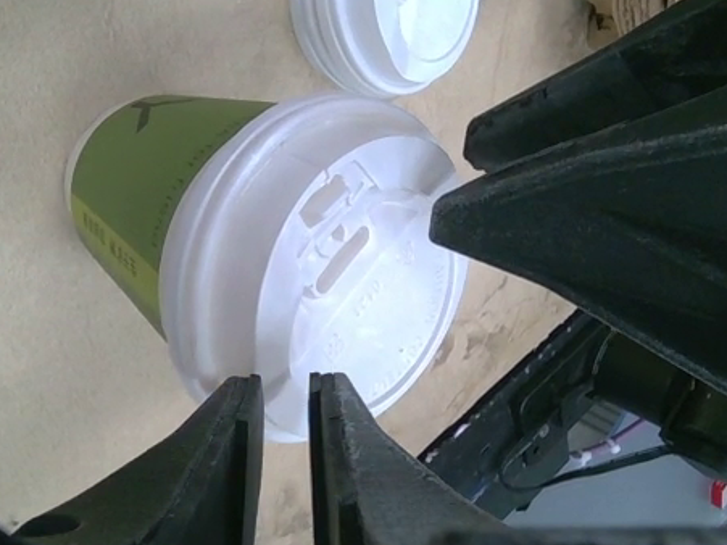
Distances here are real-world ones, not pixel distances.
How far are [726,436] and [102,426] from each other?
1.161 feet

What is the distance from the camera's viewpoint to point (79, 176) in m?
0.219

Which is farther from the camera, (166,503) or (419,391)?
(419,391)

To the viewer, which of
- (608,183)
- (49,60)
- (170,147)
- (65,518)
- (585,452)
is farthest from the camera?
(585,452)

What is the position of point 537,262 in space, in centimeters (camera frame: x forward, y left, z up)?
(15.1, -3.7, 0.2)

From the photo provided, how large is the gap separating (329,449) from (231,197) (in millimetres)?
63

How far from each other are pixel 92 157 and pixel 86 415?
0.107 metres

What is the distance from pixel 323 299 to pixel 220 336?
0.024 m

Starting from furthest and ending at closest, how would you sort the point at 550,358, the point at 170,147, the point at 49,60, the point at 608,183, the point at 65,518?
the point at 550,358, the point at 49,60, the point at 170,147, the point at 608,183, the point at 65,518

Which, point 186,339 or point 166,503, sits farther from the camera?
point 186,339

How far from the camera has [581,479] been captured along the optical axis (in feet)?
1.886

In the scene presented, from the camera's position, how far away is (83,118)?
227 millimetres

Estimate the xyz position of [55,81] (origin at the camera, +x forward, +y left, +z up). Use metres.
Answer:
(0.217, 0.099, 0.061)

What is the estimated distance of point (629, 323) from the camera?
0.477ft

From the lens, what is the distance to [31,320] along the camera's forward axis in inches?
9.31

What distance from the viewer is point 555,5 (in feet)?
1.231

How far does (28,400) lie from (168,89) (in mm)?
124

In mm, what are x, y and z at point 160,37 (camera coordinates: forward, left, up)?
(236, 71, 81)

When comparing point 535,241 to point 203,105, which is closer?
point 535,241

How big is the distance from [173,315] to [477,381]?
1.064ft

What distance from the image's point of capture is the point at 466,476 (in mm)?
463

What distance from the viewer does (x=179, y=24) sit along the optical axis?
23.9 centimetres

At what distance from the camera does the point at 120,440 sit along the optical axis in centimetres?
27.7
